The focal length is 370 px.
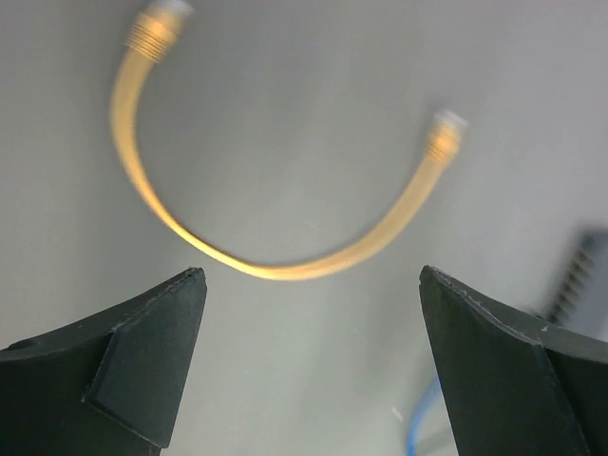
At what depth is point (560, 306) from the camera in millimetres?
453

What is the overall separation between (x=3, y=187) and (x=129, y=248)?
0.089 meters

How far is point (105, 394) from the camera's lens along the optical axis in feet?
0.261

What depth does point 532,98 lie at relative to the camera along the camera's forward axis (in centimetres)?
36.3

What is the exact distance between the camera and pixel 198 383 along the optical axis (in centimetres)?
35.4

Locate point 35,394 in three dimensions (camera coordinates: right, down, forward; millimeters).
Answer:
(-45, 27, 60)

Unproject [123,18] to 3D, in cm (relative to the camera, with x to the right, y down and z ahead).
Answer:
(-12.0, -13.6, 23.8)

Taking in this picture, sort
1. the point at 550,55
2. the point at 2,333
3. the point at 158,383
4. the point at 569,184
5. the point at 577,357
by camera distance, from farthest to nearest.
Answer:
the point at 569,184, the point at 550,55, the point at 2,333, the point at 158,383, the point at 577,357

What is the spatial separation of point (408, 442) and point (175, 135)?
1.565 ft

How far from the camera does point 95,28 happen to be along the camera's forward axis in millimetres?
235

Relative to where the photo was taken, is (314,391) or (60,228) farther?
(314,391)

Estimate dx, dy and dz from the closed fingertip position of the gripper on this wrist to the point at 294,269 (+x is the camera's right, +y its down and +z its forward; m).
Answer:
(-0.015, 0.018, 0.194)

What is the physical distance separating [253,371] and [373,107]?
275 mm

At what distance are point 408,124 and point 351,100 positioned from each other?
0.195 ft

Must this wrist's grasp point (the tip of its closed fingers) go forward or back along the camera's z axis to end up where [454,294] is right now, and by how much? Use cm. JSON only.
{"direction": "back", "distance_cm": 3.6}

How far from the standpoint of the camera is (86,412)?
0.240 feet

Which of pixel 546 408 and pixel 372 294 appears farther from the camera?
pixel 372 294

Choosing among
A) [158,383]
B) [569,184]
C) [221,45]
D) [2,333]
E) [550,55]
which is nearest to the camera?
[158,383]

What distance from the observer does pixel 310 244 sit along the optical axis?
340mm

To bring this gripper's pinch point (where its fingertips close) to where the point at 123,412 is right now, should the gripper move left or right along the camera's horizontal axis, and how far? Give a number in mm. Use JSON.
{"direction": "left", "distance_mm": 45}

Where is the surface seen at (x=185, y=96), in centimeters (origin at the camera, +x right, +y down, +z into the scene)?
(-8.8, -9.5, 26.5)

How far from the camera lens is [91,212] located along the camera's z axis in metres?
0.272

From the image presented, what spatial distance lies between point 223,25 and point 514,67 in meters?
0.267

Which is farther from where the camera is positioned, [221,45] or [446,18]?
[446,18]

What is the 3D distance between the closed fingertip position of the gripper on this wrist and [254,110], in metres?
0.179

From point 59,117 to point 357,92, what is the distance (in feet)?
0.716

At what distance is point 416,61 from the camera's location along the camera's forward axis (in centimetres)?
31.1
